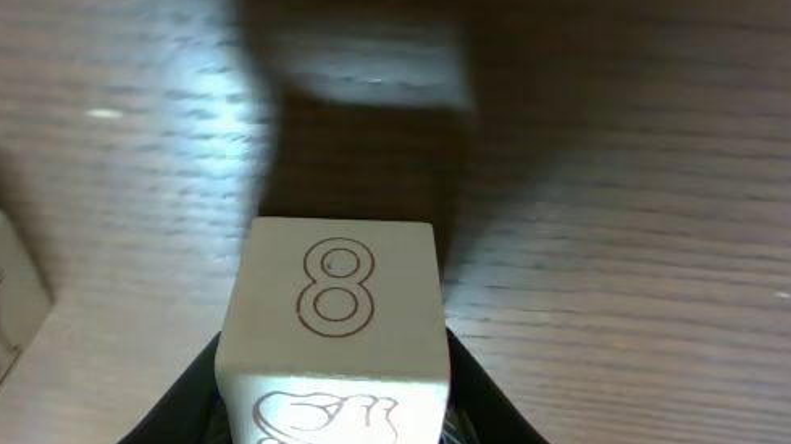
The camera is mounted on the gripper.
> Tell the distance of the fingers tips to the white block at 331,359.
around 1.1 in
